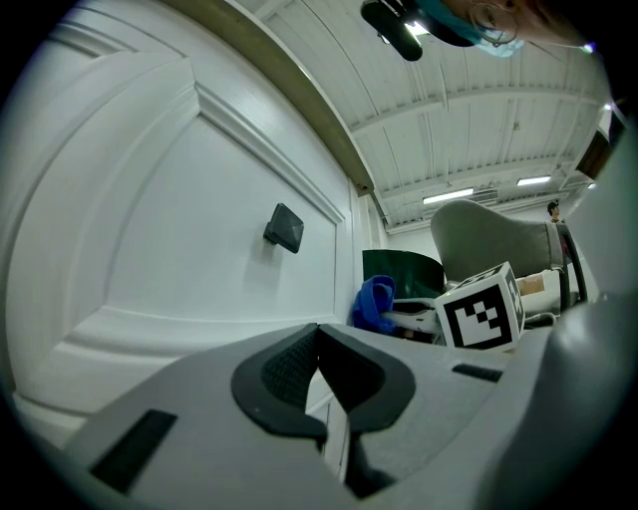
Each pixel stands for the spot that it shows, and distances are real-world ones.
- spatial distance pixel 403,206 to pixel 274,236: 428 cm
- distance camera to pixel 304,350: 9 cm
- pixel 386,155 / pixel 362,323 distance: 310 cm
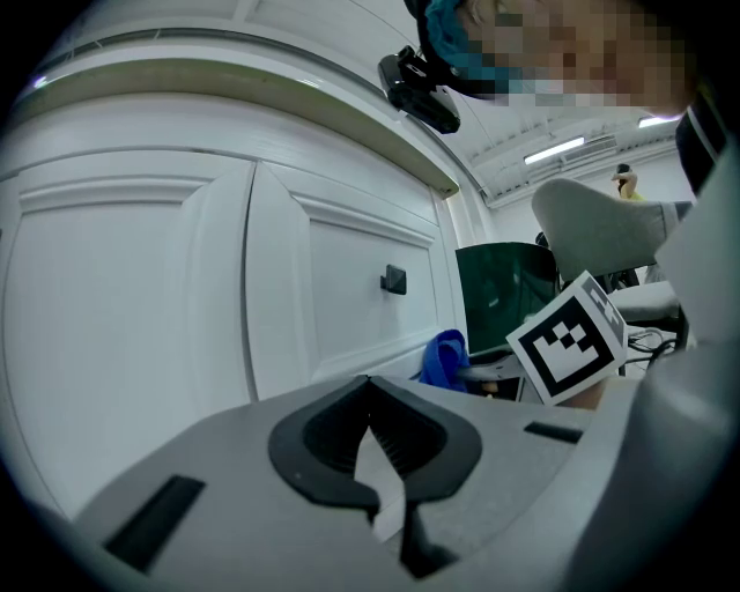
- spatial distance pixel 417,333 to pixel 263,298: 19 cm
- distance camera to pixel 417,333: 22 cm
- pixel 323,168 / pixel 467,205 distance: 356 cm
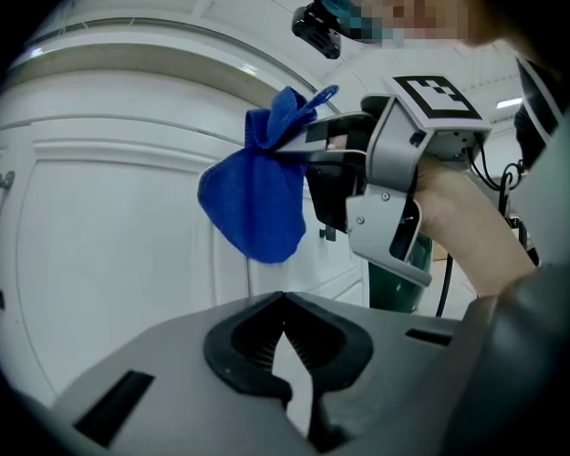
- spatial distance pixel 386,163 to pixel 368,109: 6 cm
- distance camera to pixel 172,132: 10 cm
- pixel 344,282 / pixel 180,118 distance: 36 cm
